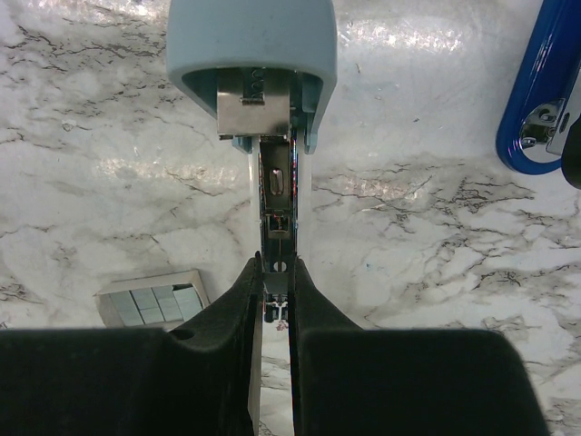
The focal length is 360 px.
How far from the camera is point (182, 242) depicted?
194 mm

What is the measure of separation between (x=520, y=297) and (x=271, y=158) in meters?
0.175

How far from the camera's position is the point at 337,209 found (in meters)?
0.184

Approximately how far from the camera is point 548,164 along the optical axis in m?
0.165

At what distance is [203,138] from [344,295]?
0.116 metres

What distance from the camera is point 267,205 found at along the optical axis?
140 millimetres

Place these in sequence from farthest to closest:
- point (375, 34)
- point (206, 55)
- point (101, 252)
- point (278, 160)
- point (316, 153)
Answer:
1. point (101, 252)
2. point (316, 153)
3. point (375, 34)
4. point (278, 160)
5. point (206, 55)

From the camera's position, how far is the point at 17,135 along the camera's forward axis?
0.560 ft

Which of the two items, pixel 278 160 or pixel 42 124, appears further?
pixel 42 124

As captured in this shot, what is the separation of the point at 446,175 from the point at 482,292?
0.077m

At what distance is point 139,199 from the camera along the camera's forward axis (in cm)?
18.3

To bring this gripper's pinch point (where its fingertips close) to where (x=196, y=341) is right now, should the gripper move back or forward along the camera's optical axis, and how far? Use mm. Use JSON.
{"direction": "back", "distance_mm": 80}

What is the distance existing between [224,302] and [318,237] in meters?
0.099

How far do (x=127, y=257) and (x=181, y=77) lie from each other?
152mm

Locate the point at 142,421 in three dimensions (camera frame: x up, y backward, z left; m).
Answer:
(-0.020, -0.035, 0.015)

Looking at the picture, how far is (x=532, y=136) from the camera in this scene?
159mm

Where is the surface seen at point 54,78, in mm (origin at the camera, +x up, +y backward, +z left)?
(64, -160, 108)

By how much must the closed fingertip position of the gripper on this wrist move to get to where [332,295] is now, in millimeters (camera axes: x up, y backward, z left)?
(-24, -57, -29)

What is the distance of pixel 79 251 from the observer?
7.73 inches

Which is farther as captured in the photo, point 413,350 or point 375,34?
point 375,34

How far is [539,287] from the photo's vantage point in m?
0.202

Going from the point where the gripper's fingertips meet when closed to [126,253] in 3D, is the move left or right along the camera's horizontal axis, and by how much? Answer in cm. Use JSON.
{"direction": "left", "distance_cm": 8.6}

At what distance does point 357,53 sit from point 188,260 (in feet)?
0.444

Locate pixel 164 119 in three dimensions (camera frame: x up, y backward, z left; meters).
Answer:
(0.047, -0.167, 0.060)

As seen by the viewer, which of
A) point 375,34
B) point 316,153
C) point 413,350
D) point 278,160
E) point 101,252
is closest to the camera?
point 413,350

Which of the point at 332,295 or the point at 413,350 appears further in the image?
the point at 332,295

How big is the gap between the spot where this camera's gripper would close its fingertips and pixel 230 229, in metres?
0.051
